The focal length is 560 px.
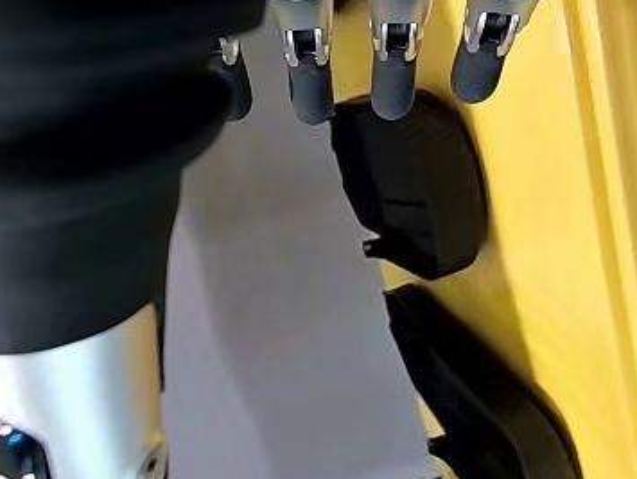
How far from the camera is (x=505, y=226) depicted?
0.35m

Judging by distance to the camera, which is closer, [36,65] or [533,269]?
[36,65]

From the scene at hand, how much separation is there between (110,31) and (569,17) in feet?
0.72

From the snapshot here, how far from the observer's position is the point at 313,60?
0.17 m

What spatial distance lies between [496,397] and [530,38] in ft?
0.88

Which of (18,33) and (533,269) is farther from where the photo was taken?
(533,269)

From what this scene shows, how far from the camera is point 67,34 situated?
4.8 centimetres

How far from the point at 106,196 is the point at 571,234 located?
0.883 ft

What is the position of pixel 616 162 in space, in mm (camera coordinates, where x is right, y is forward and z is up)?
(128, 232, 33)

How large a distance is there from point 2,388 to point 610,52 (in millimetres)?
230

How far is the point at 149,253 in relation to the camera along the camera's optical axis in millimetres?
65

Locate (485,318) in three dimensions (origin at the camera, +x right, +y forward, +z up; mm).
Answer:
(131, 439, -61)

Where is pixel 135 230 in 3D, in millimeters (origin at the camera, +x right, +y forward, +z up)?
(-19, 62, 1)

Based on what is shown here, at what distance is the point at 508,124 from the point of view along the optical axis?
0.29m

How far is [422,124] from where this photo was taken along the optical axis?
0.35 m

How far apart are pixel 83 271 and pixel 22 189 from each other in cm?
1.1

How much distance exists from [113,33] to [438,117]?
1.042 feet

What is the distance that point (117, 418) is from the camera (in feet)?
0.24

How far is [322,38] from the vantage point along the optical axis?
161mm

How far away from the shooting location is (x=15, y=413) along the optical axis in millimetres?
69
